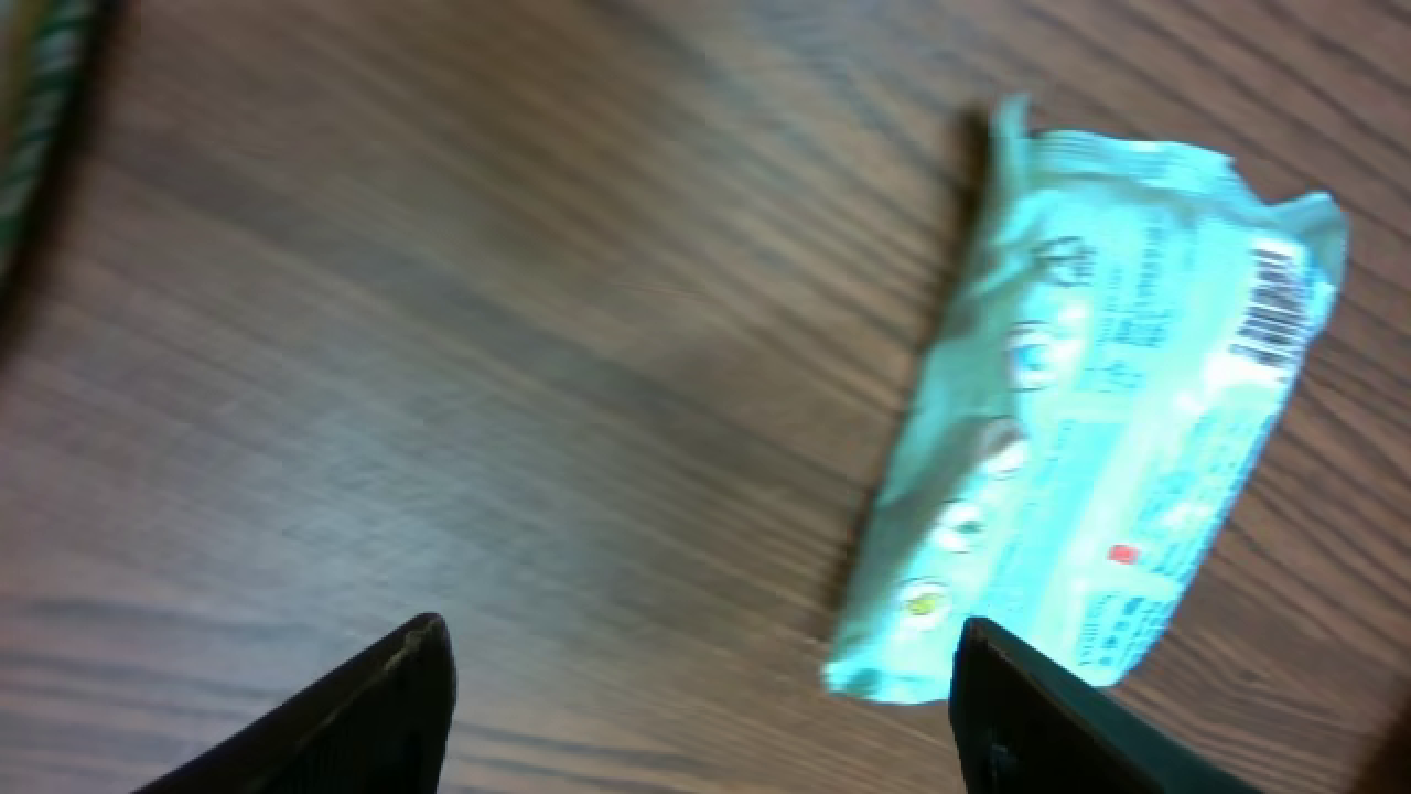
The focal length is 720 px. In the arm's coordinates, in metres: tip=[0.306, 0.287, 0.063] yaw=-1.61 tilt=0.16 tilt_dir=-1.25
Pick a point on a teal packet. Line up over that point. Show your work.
Teal packet: pixel (1143, 301)
Spot straight below the gripper: (655, 442)
Gap right in the picture ≈ 0.089 m
Gap up in the picture ≈ 0.036 m
Picture right, in the arm's axes = (cos(yaw), sin(yaw)) = (cos(-1.61), sin(-1.61)) = (-0.039, -0.999)
Picture up, in the arm's axes = (-sin(yaw), cos(yaw)) = (0.999, -0.039)
Move = gap right × picture right + gap up × picture up = 0.089 × (-0.039, -0.999) + 0.036 × (0.999, -0.039) = (0.032, -0.090) m
Target = tip + move = (0.306, 0.287) + (0.032, -0.090) = (0.338, 0.197) m
Length of the move = √(0.032² + (-0.090)²) = 0.096 m
Lined up before moving (within 0.02 m)? 0.096 ≥ 0.02, so no
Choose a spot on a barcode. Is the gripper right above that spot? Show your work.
Barcode: pixel (1271, 334)
Spot straight below the gripper: (655, 442)
Gap right in the picture ≈ 0.114 m
Gap up in the picture ≈ 0.029 m
Picture right, in the arm's axes = (cos(yaw), sin(yaw)) = (cos(-1.61), sin(-1.61)) = (-0.039, -0.999)
Picture up, in the arm's axes = (-sin(yaw), cos(yaw)) = (0.999, -0.039)
Move = gap right × picture right + gap up × picture up = 0.114 × (-0.039, -0.999) + 0.029 × (0.999, -0.039) = (0.025, -0.115) m
Target = tip + move = (0.306, 0.287) + (0.025, -0.115) = (0.331, 0.172) m
Length of the move = √(0.025² + (-0.115)²) = 0.118 m
Lined up (within 0.02 m)? 0.118 ≥ 0.02, so no
